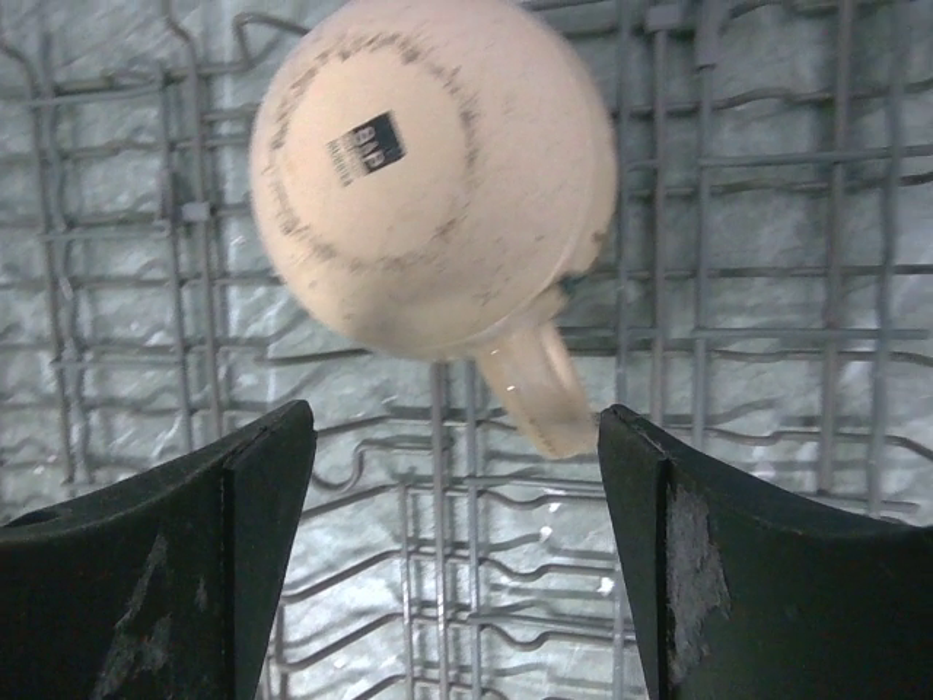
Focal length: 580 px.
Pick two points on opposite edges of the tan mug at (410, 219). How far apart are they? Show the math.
True size ≈ 9.0 cm
Opposite edges: (252, 206), (603, 235)
Size in pixels = √((603 - 252)² + (235 - 206)²) = 352 px
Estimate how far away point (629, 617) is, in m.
0.229
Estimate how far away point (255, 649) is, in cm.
10.9
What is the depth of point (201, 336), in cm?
25.6
